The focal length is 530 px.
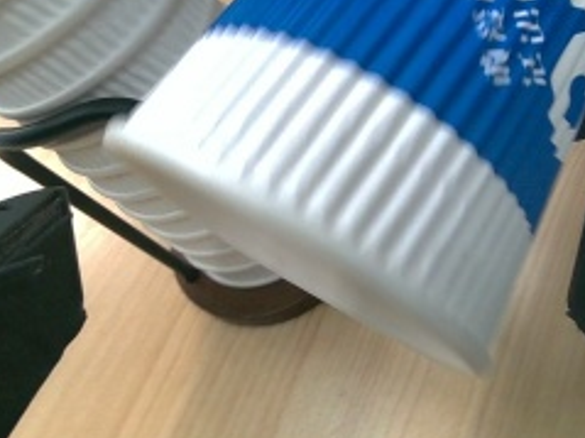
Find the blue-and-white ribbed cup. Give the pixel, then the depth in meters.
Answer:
(409, 155), 0.078 meters

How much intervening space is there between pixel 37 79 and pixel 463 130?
0.369 ft

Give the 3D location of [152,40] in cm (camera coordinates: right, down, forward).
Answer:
(-3.9, -4.9, 14.7)

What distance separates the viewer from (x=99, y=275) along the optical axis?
0.305m

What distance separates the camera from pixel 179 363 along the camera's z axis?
0.810ft

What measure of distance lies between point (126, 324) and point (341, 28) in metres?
0.231

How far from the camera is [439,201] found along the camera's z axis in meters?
0.079

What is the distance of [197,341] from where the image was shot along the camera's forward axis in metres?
0.249

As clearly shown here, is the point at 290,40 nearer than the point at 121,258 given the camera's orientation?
Yes

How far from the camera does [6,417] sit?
0.073 metres

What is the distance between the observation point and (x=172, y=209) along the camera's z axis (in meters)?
0.186

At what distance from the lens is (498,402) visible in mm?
180

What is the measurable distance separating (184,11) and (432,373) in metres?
0.149

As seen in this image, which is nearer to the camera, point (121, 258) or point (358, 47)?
point (358, 47)

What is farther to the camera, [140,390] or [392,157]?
[140,390]

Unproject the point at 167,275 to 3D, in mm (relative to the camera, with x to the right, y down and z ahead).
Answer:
(-66, 30, 280)

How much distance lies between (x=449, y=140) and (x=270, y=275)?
0.154m

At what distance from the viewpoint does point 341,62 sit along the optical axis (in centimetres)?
7.9
